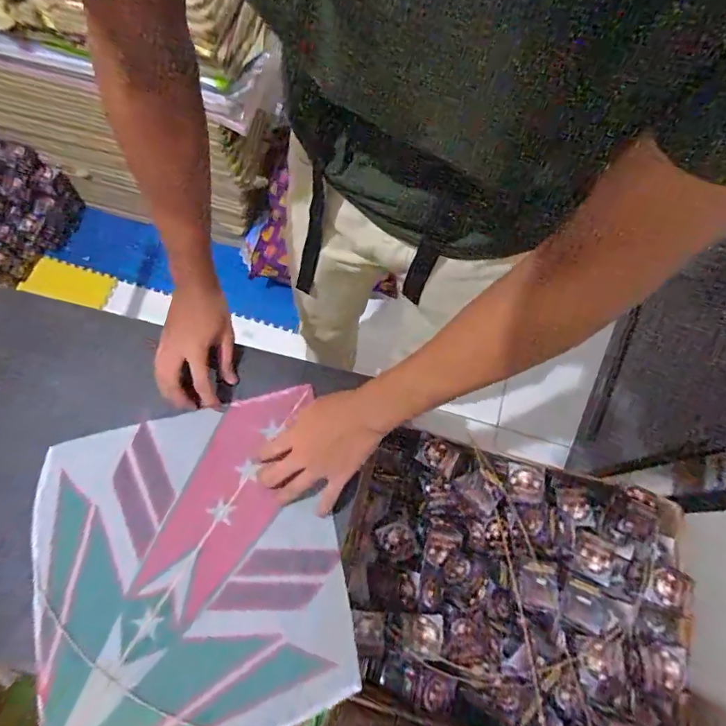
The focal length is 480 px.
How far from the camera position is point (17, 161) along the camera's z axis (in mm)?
1303

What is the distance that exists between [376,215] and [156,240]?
4.009 ft

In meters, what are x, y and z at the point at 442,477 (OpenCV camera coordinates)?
(0.140, 0.202, 0.873)

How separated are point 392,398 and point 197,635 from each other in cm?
33.1

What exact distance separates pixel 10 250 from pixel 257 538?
4.315 ft

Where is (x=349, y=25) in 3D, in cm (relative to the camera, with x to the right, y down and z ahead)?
(-1.0, -24.3, 33.2)

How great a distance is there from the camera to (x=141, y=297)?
1.473 meters

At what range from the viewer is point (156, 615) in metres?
0.529

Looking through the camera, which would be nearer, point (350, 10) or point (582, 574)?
point (350, 10)

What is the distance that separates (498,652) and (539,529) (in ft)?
0.650

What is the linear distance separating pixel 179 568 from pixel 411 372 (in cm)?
34.4

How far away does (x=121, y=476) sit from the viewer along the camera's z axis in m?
0.568

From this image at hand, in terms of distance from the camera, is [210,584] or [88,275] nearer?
[210,584]

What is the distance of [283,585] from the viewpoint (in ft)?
1.779

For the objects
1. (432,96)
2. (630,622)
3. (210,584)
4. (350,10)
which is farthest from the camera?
(630,622)

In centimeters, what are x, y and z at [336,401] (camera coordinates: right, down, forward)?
(-3.0, 4.1, 53.1)

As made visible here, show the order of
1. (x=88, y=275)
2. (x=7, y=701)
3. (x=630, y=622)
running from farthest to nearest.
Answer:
(x=88, y=275) > (x=7, y=701) > (x=630, y=622)

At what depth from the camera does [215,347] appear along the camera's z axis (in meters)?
0.588

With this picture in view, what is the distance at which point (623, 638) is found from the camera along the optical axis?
0.779 metres

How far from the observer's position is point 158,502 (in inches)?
22.16

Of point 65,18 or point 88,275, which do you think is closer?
point 65,18

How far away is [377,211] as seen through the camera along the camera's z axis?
0.494 meters

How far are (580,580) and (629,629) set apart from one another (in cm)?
12.7
